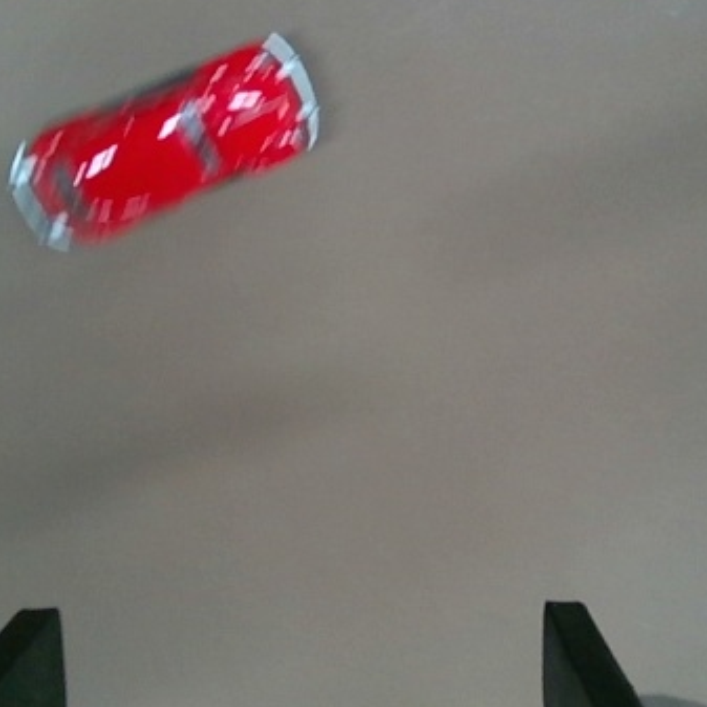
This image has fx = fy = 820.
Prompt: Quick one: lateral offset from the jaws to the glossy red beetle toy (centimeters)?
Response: left: 7.6 cm

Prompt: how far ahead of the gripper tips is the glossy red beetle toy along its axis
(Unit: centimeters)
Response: 14.1 cm

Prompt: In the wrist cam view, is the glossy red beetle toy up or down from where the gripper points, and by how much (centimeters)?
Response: up: 10.5 cm

